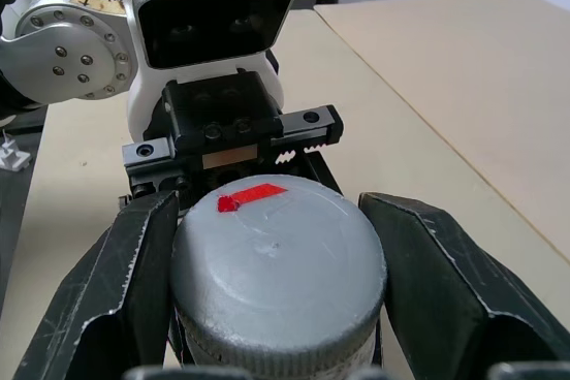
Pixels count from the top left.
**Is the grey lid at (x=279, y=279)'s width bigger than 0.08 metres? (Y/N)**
N.

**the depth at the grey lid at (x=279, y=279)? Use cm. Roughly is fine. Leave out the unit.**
8

